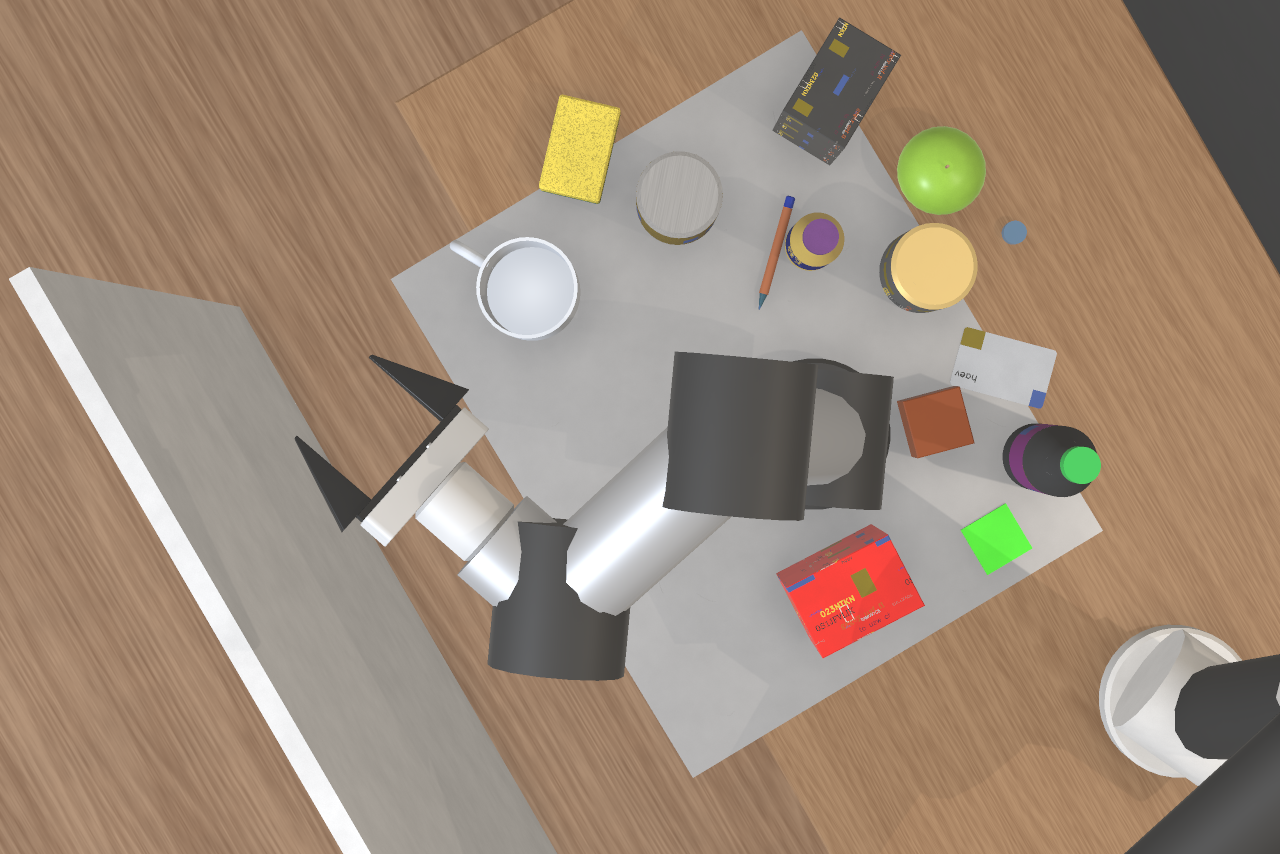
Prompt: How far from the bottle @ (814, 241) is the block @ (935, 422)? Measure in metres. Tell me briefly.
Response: Estimated: 0.21 m.

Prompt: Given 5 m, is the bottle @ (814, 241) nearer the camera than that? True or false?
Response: true

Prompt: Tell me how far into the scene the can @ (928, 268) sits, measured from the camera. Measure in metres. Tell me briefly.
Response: 2.09 m, roughly.

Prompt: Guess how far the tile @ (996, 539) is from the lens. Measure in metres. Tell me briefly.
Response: Looks like 2.20 m.

